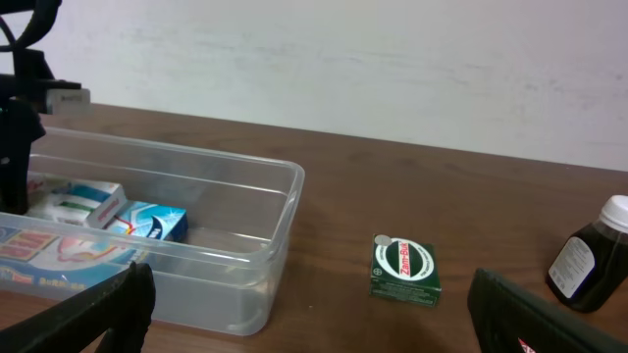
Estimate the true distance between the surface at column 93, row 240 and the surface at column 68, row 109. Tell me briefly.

141 millimetres or so.

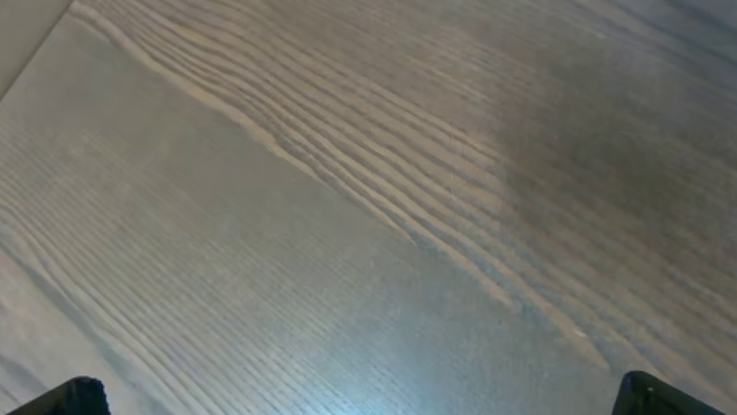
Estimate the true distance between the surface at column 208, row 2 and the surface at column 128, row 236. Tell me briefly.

200 millimetres or so.

